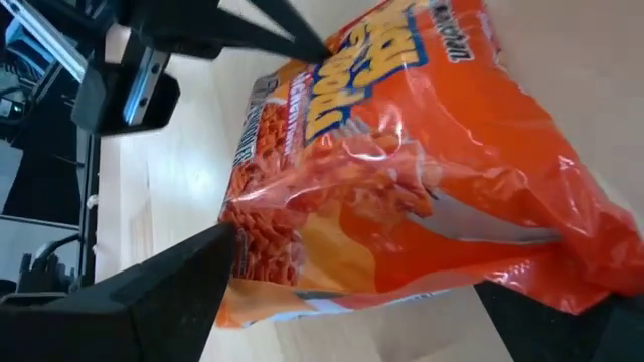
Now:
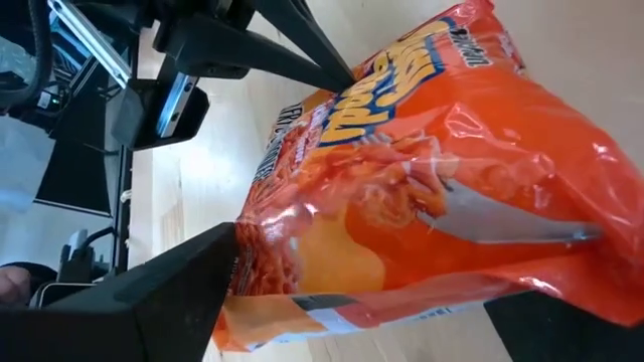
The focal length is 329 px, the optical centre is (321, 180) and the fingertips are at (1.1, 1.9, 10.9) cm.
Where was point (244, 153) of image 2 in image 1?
[213, 151]
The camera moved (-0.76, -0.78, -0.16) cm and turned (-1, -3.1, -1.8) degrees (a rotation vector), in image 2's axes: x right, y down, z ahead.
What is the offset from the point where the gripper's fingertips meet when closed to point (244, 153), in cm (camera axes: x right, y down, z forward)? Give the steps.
In image 1: (213, 151)
Lens distortion: small
Without the rotation = (213, 151) rotated by (1, 3.1, 1.8) degrees = (233, 143)
Parallax in x = 233 - 244 = -11 px
Pixels from centre = 233 - 321 = -88 px
Depth = (focal length * move right - pixels from centre * move ahead) / parallax = (329 * (-0.76) - (-88) * (-0.16)) / (-11) = (-250.04 - 14.08) / (-11) = -264.12 / (-11) = 24.0 cm
Right of the camera = (x - centre x) * depth / focal length = (244 - 321) * 24.0 / 329 = -5.6 cm
Down from the camera = (y - centre y) * depth / focal length = (153 - 180) * 24.0 / 329 = -2.0 cm
Offset = (right, down, depth) - fingertips = (-5.6, -2.0, 24.0) - (1.1, 1.9, 10.9) = (-6.7, -3.9, 13.1) cm
Would closing now pinch that exact spot? no
